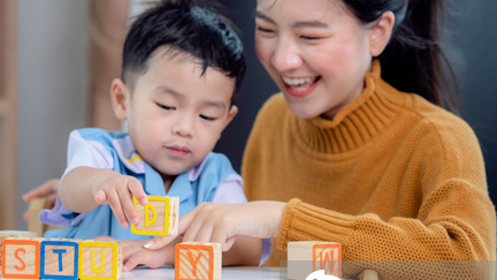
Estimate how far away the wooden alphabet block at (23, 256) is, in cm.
203.3
